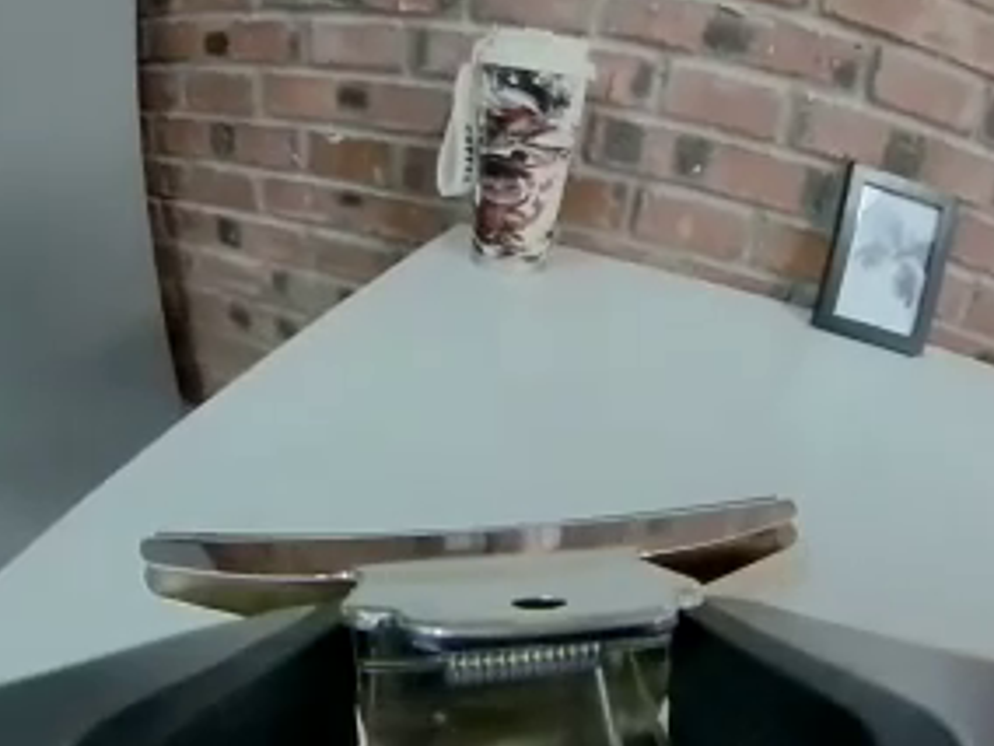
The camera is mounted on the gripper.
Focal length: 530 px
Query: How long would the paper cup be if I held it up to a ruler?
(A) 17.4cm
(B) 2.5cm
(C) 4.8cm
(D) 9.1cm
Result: A
